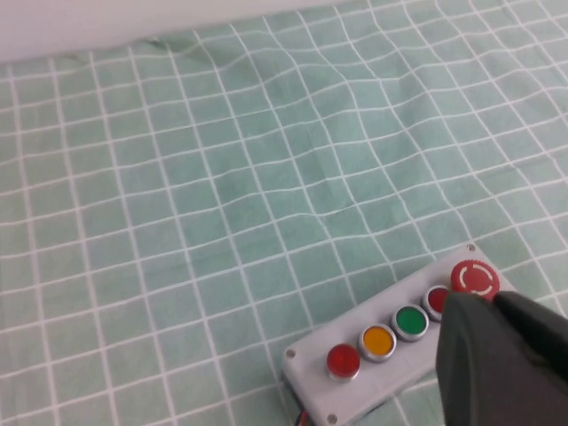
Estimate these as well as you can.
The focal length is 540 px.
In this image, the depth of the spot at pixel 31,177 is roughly 24 inches.
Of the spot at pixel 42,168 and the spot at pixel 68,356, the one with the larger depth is the spot at pixel 42,168.
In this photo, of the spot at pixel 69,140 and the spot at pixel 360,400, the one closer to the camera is the spot at pixel 360,400.
